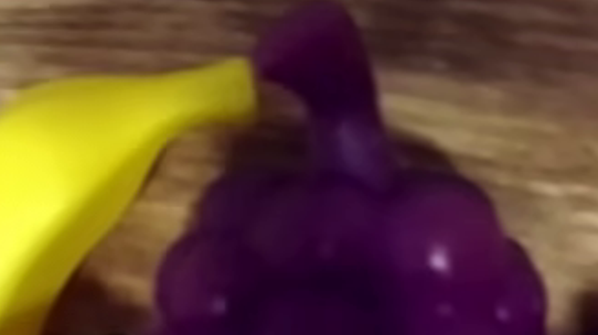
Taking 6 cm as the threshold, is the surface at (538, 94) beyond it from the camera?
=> Yep.
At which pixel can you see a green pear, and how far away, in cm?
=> Green pear not found.
